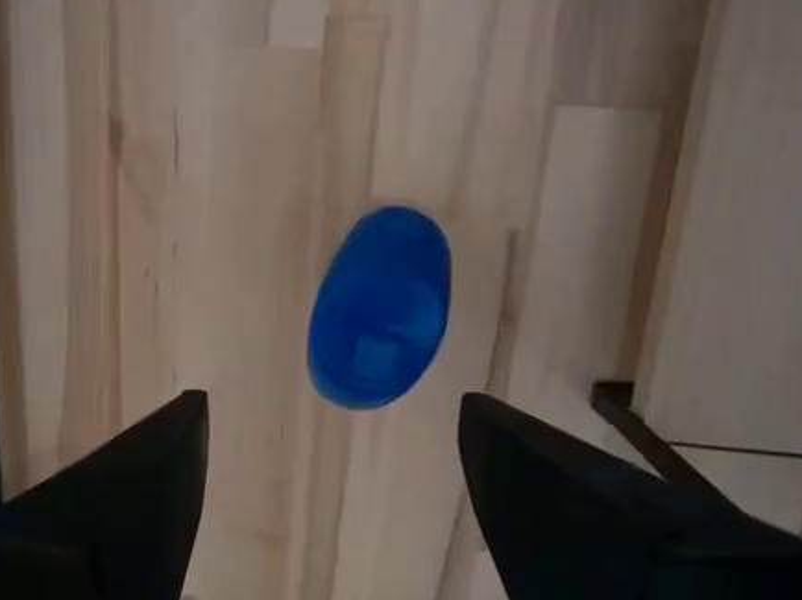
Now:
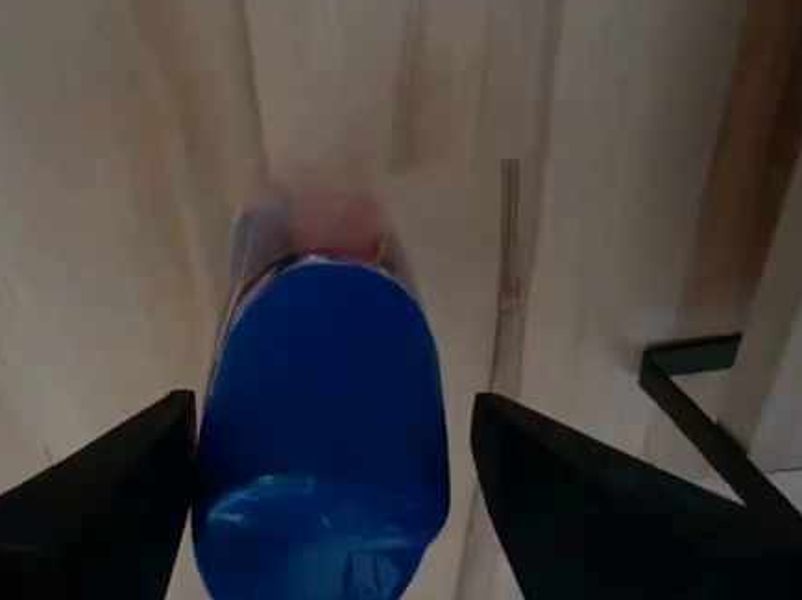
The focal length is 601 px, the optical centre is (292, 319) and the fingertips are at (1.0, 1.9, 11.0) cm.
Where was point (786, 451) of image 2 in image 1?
[672, 427]
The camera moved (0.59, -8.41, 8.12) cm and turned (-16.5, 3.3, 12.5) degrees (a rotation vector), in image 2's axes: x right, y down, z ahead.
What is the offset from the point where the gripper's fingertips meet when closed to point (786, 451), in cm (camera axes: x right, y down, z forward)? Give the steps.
In image 1: (672, 427)
Lens distortion: small
Corrected for the turn = (672, 427) rotated by (16.5, -3.3, -12.5) degrees = (624, 174)
Parallax in y = 174 - 451 = -277 px
Pixels from centre = 174 - 319 = -145 px
Depth = (focal length * move down - pixels from centre * move ahead) / parallax = (601 * (-8.41) - (-145) * 8.12) / (-277) = (-5054.41 - (-1177.4)) / (-277) = -3877.01 / (-277) = 14.0 cm
Right of the camera: about 11.7 cm
Down from the camera: about 3.1 cm
Offset = (right, down, depth) - fingertips = (11.7, 3.1, 14.0) - (1.0, 1.9, 11.0) = (10.7, 1.2, 3.0) cm
Between the fingers? no
